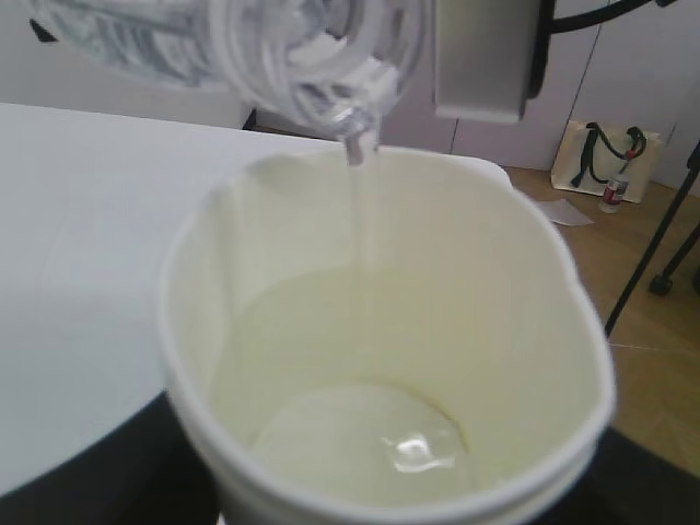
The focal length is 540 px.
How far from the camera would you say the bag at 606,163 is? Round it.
Around 2.1 metres.
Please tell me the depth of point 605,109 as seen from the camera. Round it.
2.1 metres.
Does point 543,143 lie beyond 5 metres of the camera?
No
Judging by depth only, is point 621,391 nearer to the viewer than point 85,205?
No
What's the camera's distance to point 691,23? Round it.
Around 1.9 metres.
